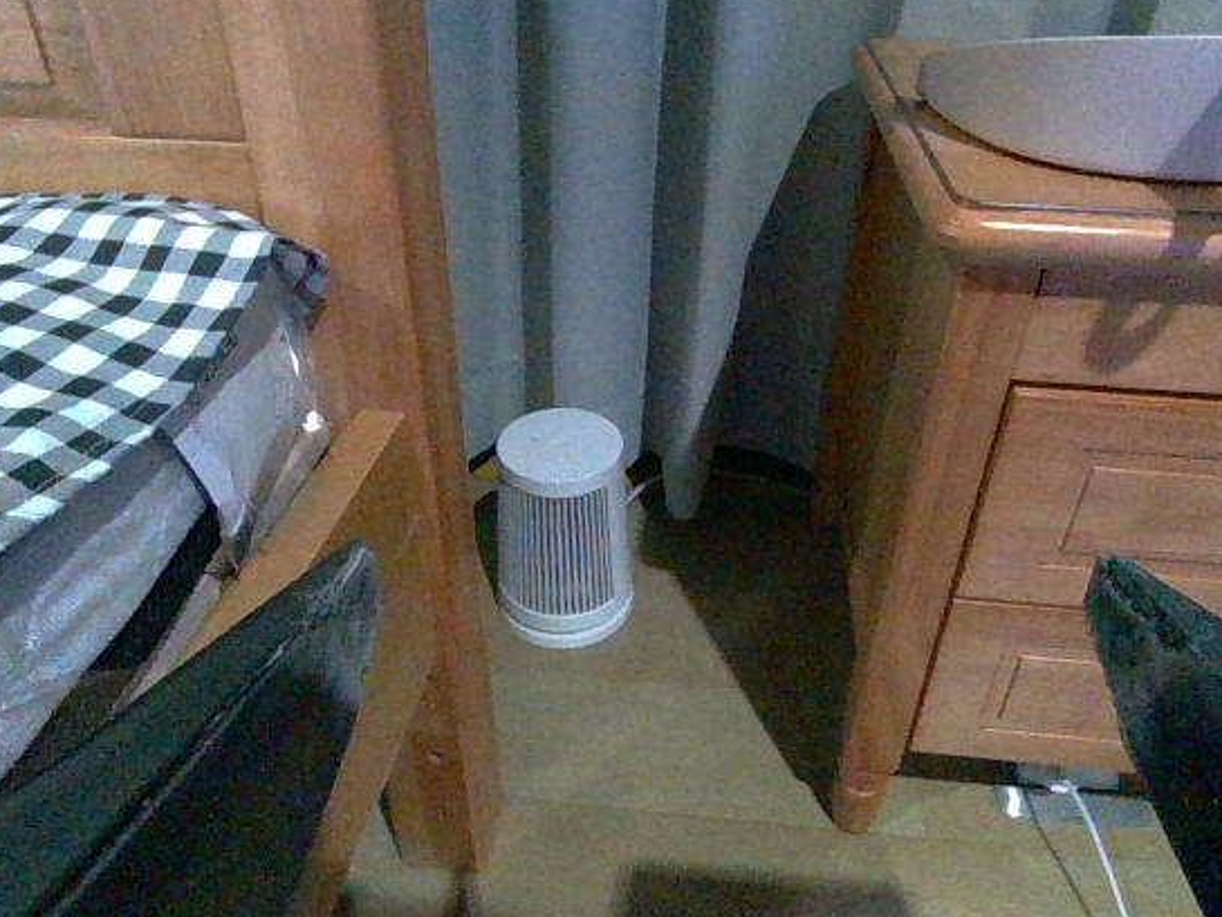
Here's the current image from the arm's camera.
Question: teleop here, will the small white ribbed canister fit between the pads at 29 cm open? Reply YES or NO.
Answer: YES

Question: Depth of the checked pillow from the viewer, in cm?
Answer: 29

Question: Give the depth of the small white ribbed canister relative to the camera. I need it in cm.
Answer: 82

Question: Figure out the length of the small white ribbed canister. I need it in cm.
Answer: 22

